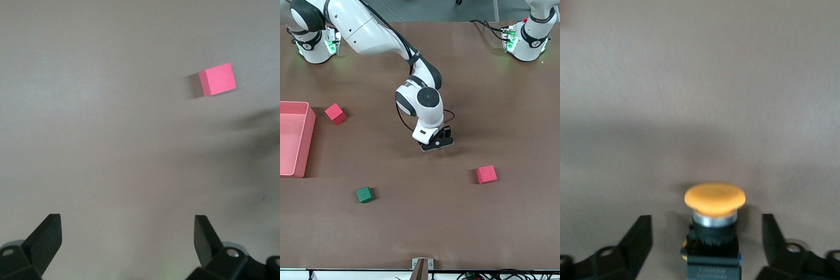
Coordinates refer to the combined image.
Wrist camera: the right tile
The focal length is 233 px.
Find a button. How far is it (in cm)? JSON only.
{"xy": [714, 197], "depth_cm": 14.4}
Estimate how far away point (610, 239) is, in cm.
17.3
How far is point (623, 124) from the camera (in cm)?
17.0
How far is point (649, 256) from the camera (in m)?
0.171
